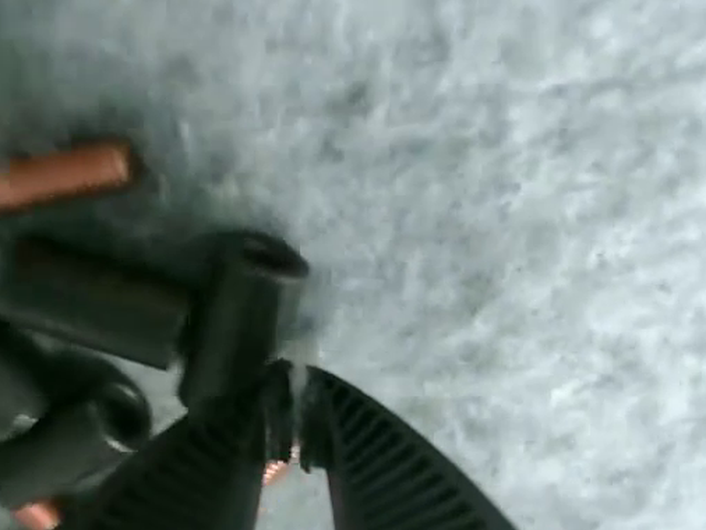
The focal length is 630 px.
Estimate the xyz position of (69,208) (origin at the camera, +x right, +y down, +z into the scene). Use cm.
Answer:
(-5.3, -1.1, 11.7)

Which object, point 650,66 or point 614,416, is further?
point 614,416

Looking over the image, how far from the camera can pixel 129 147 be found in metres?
0.110

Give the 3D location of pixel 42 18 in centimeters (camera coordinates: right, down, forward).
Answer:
(-5.1, -4.1, 10.3)

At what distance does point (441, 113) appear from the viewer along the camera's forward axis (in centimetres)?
10.8

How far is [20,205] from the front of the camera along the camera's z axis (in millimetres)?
112

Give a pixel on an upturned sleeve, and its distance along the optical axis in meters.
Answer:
(242,320), 0.116 meters

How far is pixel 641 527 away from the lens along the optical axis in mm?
150

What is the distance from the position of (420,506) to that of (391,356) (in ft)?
0.138

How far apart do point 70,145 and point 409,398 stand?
3.28 inches

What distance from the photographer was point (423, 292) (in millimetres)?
123

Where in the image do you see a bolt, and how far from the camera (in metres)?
(45,179), 0.108 metres

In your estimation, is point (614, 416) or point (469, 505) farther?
point (614, 416)

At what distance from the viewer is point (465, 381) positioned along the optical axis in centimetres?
13.2

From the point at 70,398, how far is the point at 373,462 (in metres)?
0.069

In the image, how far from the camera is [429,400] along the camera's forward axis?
0.443 feet

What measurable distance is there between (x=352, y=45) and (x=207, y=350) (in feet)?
0.199

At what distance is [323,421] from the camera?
0.109 m

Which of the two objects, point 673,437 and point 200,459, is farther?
point 673,437
